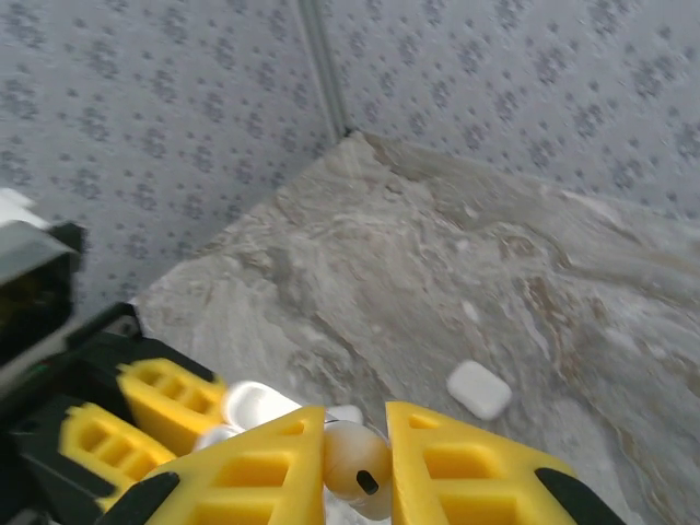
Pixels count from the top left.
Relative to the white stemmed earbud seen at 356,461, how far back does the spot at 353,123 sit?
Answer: roughly 811 millimeters
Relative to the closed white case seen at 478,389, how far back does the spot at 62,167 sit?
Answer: roughly 165 millimeters
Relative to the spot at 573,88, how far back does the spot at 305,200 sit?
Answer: roughly 204 millimeters
